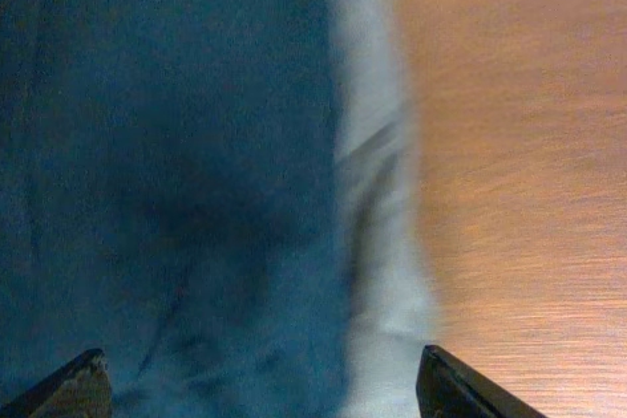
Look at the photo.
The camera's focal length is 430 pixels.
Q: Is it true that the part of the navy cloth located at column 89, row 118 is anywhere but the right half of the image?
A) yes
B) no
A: A
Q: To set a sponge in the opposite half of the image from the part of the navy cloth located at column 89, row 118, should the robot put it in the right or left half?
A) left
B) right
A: B
